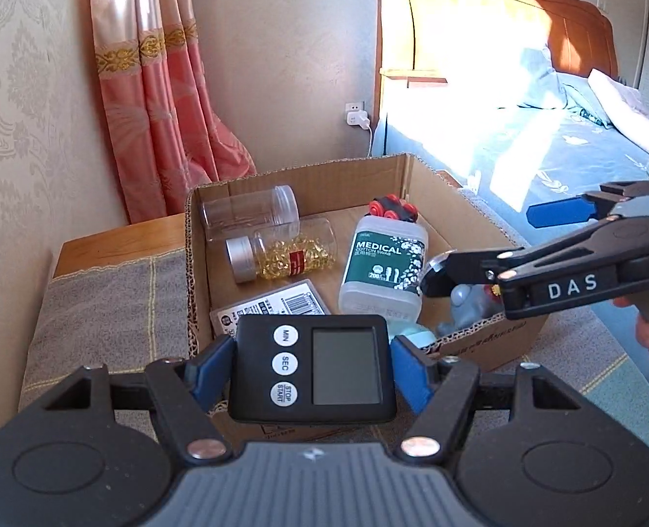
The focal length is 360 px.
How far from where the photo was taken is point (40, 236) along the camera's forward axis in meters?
0.36

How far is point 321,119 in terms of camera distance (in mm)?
1447

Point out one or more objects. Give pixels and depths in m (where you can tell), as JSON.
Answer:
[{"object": "wooden headboard", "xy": [464, 21], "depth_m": 1.158}, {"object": "black digital timer", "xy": [318, 367], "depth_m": 0.141}, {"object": "open cardboard box", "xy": [298, 172], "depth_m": 0.373}, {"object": "barcoded card pack", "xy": [279, 306]}, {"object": "capsule bottle", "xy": [284, 255], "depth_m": 0.307}, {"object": "clear jar", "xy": [249, 214]}]

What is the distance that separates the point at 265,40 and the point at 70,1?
2.793 ft

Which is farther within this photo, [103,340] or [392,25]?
[392,25]

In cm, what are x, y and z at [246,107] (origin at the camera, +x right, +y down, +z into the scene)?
(-30.0, -60.5, 129.3)

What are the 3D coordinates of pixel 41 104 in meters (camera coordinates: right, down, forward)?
(-0.405, -0.227, 0.364)

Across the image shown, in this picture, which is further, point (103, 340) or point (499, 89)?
point (499, 89)

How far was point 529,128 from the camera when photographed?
1.02 m

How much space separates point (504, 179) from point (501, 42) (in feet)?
2.86

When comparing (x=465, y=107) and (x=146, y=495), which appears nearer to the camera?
(x=146, y=495)

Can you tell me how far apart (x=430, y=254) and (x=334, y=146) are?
4.253 feet

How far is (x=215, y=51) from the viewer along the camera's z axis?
111.6cm

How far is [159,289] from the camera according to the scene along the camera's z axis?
332 millimetres

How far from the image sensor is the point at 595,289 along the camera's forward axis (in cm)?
10.9

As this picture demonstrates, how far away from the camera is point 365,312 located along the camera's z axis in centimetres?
27.6

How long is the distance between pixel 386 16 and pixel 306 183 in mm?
1097

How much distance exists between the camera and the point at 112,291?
0.32 m
